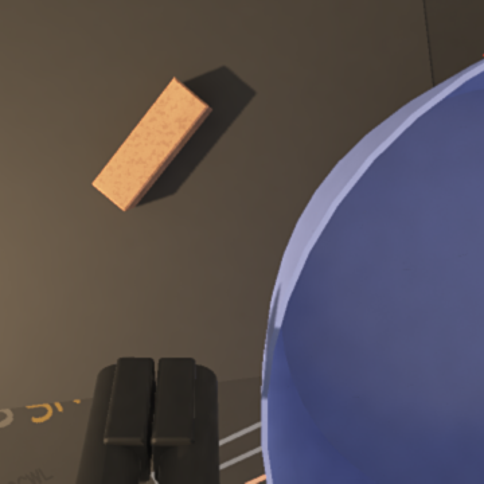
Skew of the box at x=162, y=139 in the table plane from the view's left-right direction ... 50 degrees
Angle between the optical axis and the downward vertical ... 9 degrees
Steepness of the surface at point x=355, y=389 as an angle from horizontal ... 0 degrees
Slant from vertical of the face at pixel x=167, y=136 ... 90 degrees
